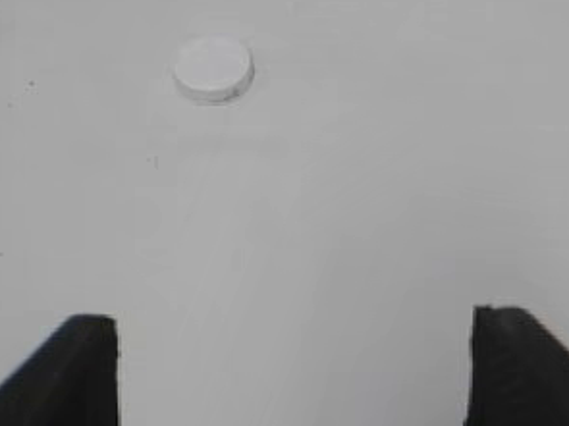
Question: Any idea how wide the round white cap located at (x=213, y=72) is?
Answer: About 4.0 cm.

